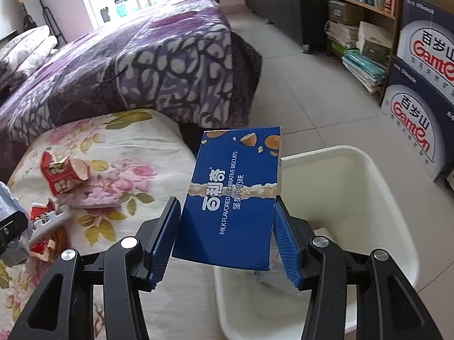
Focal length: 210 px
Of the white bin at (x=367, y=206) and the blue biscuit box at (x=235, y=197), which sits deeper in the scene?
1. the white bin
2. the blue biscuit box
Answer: 1
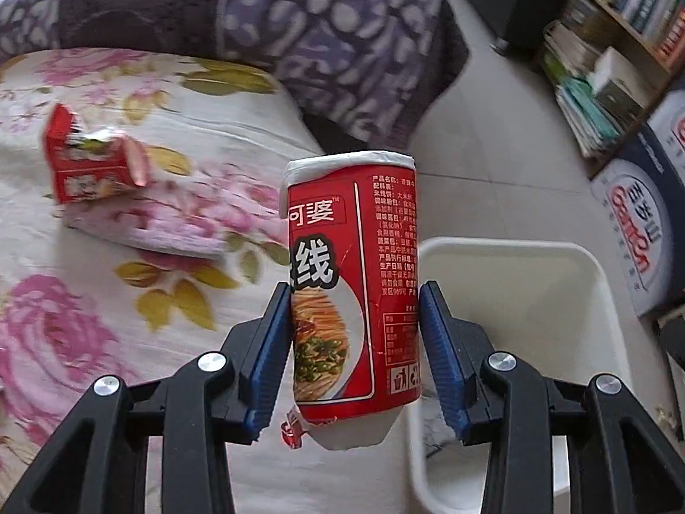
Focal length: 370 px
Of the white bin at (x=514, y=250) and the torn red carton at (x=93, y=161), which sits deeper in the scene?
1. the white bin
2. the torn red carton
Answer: 1
